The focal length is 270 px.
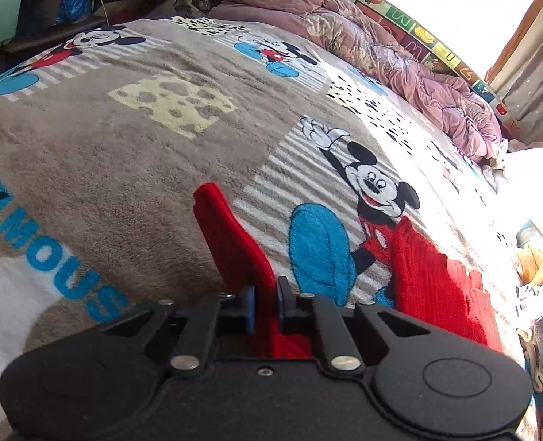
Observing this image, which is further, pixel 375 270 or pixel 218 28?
pixel 218 28

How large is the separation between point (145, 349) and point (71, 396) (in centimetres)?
2.6

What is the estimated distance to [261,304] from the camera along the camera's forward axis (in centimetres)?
13.6

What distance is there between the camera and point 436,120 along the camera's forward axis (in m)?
1.12

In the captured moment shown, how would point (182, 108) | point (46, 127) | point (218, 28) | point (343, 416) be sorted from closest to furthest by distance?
point (343, 416) → point (46, 127) → point (182, 108) → point (218, 28)

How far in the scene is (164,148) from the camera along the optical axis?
0.849 feet

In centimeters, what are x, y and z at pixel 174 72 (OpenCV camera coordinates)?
(-15.2, -23.5, 36.6)

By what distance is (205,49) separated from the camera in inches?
18.82

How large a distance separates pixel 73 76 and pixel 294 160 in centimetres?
34.3

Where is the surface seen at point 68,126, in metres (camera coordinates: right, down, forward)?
(-0.216, -0.100, 0.218)

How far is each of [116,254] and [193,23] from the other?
0.79 meters

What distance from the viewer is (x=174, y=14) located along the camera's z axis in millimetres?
1106

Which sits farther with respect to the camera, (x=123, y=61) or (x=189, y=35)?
(x=189, y=35)

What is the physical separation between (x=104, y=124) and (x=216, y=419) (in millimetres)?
300

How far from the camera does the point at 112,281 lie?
161 millimetres

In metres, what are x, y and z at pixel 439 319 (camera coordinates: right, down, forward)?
(0.199, 0.117, 0.263)

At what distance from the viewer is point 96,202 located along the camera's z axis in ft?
0.62

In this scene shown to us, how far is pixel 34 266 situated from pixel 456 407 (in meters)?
0.23

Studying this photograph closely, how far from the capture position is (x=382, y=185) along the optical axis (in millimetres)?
410

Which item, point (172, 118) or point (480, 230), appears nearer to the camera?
point (172, 118)

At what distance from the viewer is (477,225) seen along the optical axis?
564 millimetres

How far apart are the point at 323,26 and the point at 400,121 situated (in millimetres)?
667

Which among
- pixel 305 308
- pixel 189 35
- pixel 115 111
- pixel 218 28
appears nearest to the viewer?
pixel 305 308
